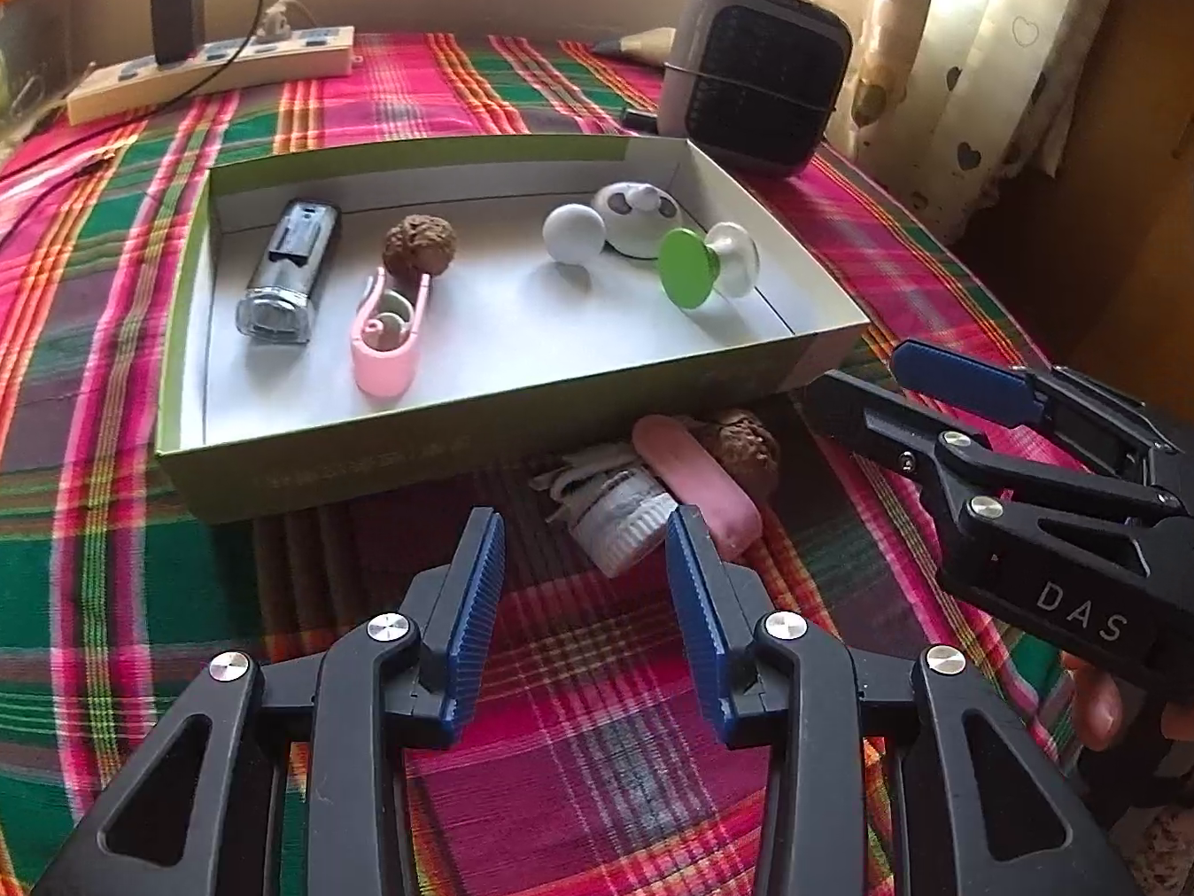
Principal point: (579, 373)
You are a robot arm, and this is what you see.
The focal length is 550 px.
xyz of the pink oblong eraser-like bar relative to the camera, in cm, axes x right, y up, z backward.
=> 3.2, -2.7, -14.5
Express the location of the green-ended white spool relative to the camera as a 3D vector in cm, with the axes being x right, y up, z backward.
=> 4.8, 4.6, -20.6
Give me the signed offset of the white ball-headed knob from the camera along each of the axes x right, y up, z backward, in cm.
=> -0.3, 6.1, -21.7
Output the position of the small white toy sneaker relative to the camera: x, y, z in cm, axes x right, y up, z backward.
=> 0.7, -3.0, -13.5
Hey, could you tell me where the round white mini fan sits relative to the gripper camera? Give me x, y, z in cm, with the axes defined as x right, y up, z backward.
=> 2.5, 8.0, -23.8
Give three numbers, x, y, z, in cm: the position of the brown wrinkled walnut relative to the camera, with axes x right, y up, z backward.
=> -5.8, 5.1, -18.4
